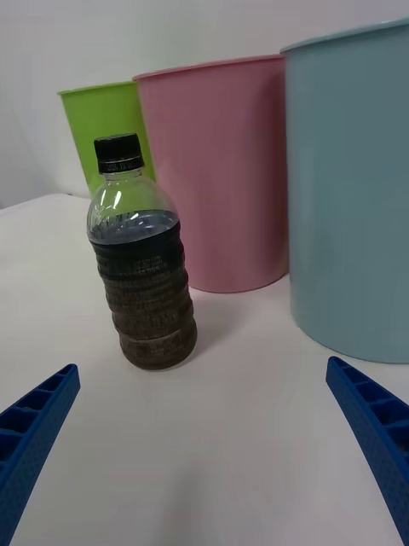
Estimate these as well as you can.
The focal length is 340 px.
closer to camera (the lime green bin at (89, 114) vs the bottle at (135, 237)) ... the bottle
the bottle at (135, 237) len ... 0.182 meters
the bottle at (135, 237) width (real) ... 0.063 meters
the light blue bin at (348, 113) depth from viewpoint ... 0.188 meters
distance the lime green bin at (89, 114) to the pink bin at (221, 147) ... 0.190 meters
